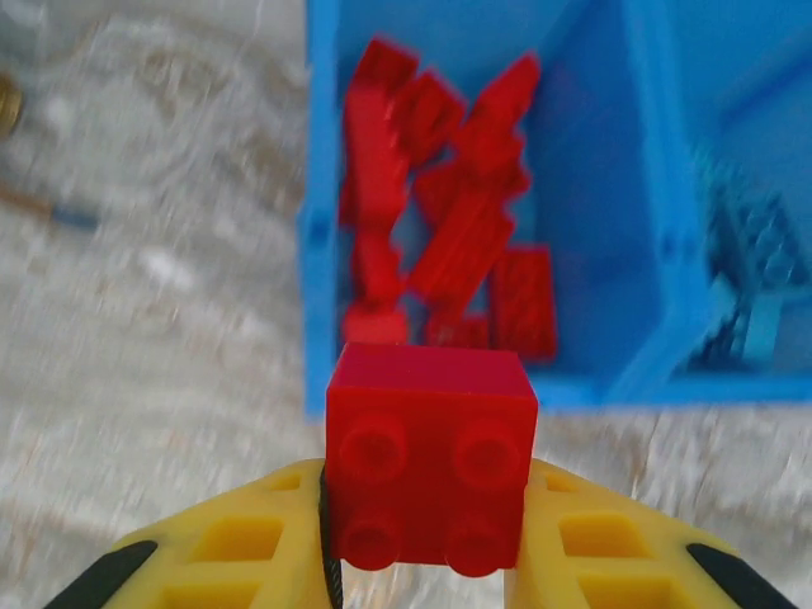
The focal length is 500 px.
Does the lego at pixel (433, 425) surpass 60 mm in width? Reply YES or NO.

NO

